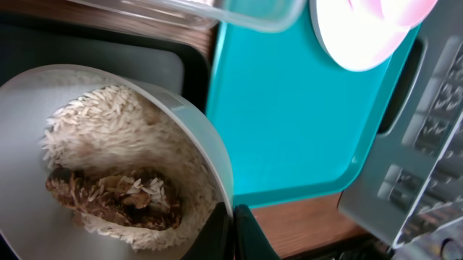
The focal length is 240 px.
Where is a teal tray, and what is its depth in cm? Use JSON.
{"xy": [294, 110], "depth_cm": 29.4}
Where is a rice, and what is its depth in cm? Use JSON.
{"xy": [113, 136], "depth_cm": 12.2}
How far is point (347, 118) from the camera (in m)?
0.350
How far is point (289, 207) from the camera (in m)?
0.369
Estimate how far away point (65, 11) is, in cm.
16.1
